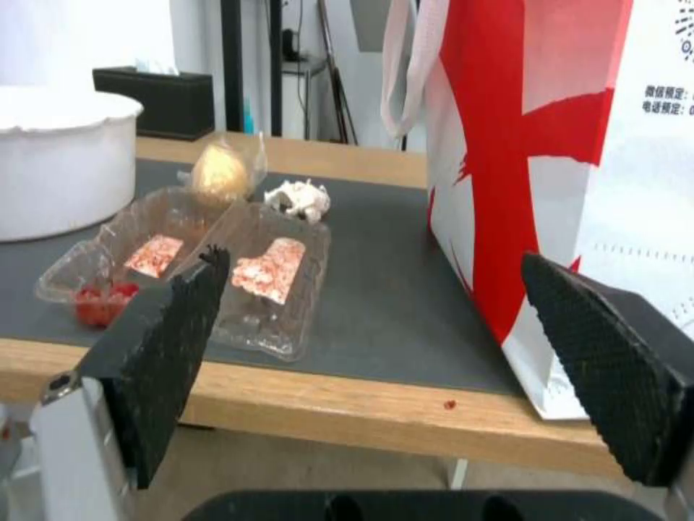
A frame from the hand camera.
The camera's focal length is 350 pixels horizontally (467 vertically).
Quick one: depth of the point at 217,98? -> The point at 217,98 sits about 105.4cm away.
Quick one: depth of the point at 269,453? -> The point at 269,453 sits about 114.9cm away.
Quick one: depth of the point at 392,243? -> The point at 392,243 sits about 45.3cm away.
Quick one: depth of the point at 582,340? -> The point at 582,340 sits about 9.3cm away.
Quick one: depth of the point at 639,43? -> The point at 639,43 sits about 18.6cm away.
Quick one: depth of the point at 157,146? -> The point at 157,146 sits about 71.5cm away.
